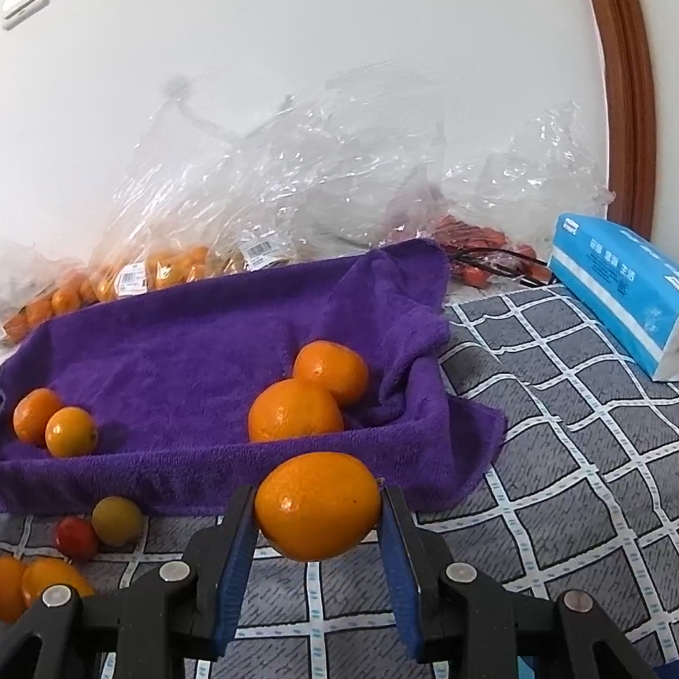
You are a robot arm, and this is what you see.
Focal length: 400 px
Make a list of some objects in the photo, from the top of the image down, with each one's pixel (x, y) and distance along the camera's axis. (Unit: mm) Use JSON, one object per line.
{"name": "clear plastic bag", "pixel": [352, 165], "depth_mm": 300}
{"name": "clear plastic bag", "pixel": [520, 191], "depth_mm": 348}
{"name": "green round fruit", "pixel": [117, 521], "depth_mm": 164}
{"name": "red cherry tomato", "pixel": [75, 537], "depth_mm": 156}

